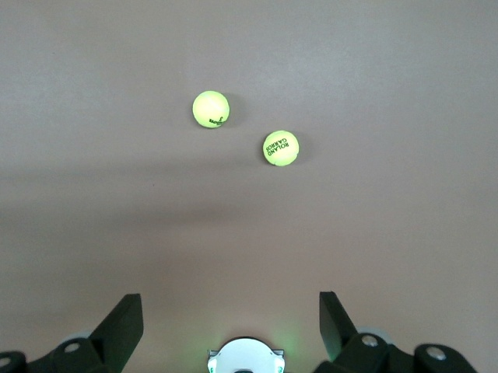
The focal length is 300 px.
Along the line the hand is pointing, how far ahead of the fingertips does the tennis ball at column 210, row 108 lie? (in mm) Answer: 398 millimetres
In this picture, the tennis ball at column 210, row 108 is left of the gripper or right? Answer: left
